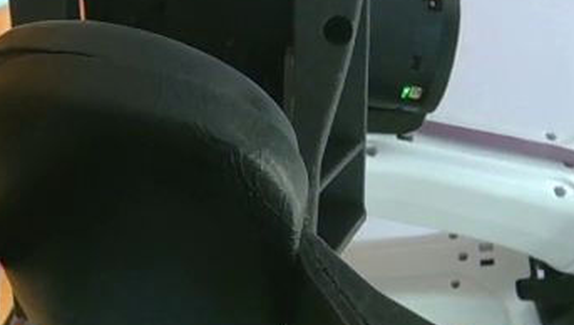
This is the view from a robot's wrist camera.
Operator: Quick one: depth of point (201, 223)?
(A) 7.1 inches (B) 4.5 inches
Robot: (B)
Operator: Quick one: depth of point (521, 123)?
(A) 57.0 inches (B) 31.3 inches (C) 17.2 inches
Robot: (B)
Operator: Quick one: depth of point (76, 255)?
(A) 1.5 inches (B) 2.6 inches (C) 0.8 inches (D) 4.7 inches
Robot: (D)
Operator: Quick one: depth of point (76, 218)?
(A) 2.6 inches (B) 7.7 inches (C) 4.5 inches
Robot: (C)
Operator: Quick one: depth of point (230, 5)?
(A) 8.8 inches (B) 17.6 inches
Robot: (A)
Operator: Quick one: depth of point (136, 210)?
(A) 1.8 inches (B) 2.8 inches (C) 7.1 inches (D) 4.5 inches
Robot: (D)
